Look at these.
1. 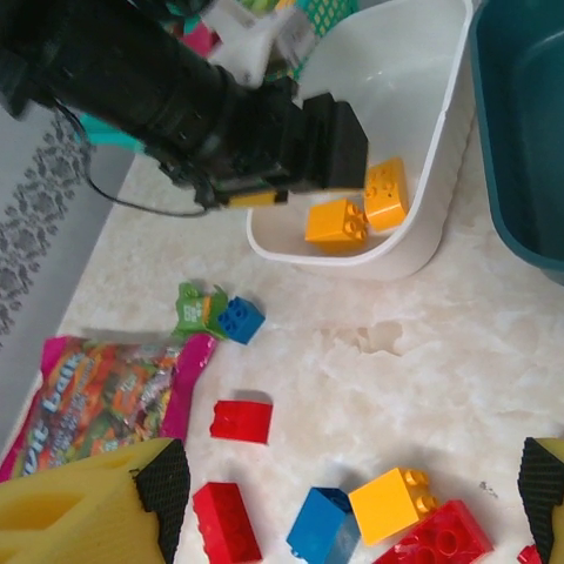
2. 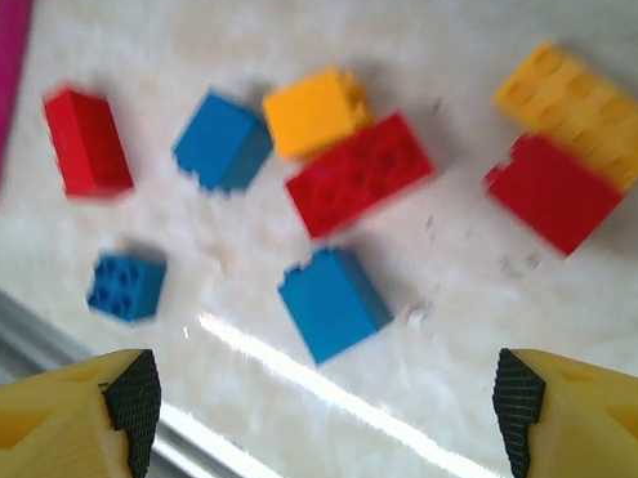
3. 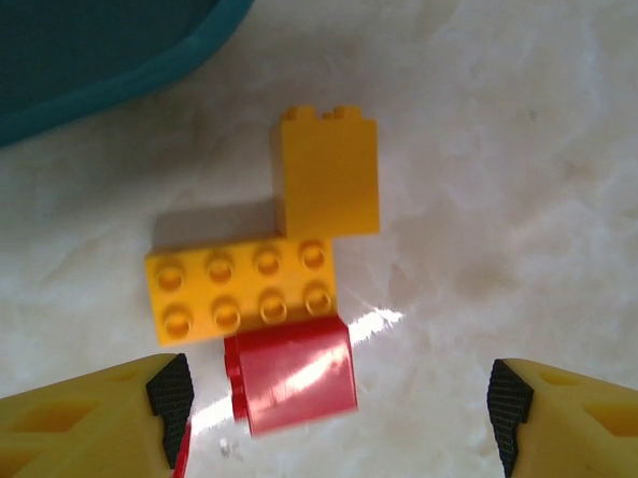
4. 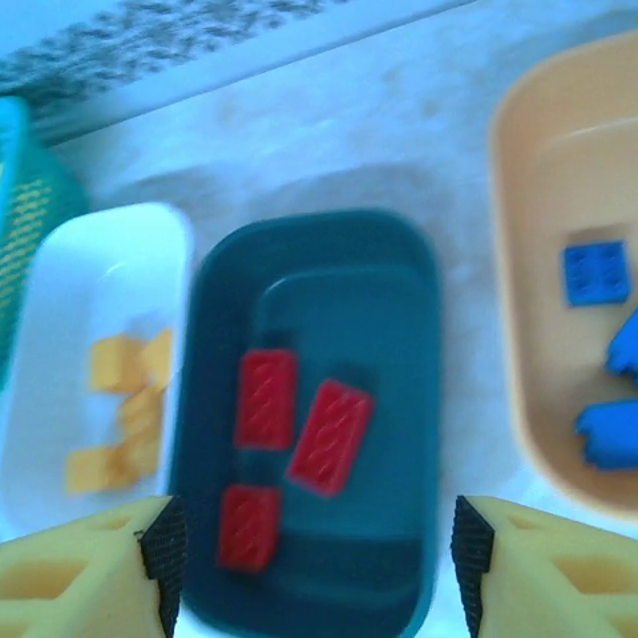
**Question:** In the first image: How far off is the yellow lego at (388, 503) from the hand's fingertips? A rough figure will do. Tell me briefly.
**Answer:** The gap between the jaw tips and the yellow lego at (388, 503) is about 20 centimetres.

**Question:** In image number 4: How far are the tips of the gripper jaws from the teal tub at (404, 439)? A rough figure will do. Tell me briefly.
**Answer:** The teal tub at (404, 439) lies roughly 25 centimetres from the fingertips.

